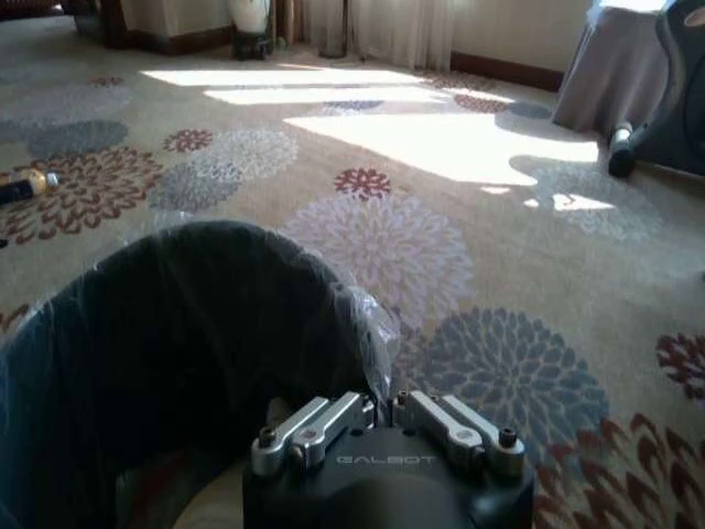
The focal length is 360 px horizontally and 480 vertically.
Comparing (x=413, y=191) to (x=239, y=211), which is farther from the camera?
(x=413, y=191)

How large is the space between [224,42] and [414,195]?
2.411 metres

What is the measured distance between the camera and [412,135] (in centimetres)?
167.4

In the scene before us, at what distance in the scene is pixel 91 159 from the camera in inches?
54.28

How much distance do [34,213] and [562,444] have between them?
4.931 ft

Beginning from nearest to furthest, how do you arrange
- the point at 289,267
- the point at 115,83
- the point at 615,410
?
the point at 289,267, the point at 615,410, the point at 115,83

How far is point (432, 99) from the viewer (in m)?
2.067

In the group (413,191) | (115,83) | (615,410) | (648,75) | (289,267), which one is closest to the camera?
(289,267)

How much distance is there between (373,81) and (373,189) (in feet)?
4.007

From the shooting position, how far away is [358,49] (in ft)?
9.058

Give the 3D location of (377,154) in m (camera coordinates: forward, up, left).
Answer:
(1.501, 0.367, -0.080)

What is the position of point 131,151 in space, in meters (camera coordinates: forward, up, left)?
(1.445, 0.367, 0.920)

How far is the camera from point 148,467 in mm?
235

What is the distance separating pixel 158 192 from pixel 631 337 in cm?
142.6

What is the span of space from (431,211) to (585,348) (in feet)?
1.817

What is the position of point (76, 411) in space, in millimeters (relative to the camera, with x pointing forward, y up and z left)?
(208, -61, 165)

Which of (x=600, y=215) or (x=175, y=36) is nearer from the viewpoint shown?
(x=600, y=215)

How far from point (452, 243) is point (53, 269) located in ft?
3.593

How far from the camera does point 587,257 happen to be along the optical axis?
1.055 m

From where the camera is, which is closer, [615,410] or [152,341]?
[152,341]

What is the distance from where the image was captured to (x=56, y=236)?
103.6 cm

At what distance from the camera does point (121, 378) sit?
0.734 ft

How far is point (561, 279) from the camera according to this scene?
0.981m
